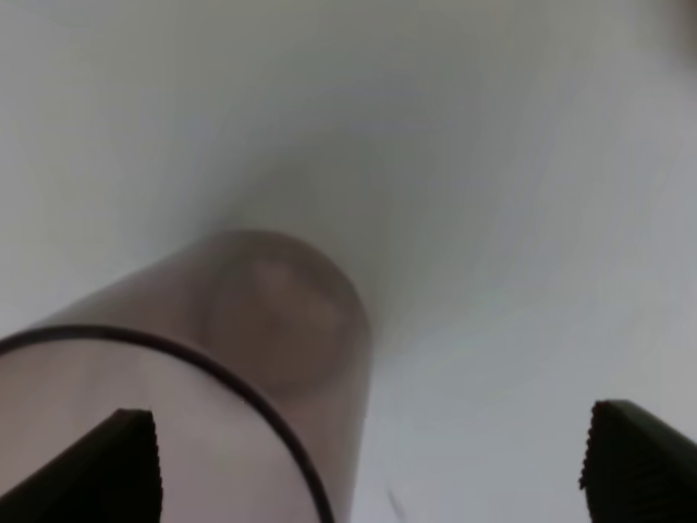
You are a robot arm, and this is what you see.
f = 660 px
Checking: how far is pixel <676, 466> from my camera right now (mm)? 93 millimeters, roughly.
What's the range from the camera to pixel <513, 422> (mm)? Its depth is about 193 millimeters.
depth from camera for pixel <203, 348>
Answer in mm. Roughly 198 millimeters from the viewpoint.
Could you estimate how far pixel <609, 325> is from the camera (mm)? Close to 184 millimeters.
How far away does pixel <496, 218> sit from the point where this was shot (mm)? Approximately 180 millimeters.
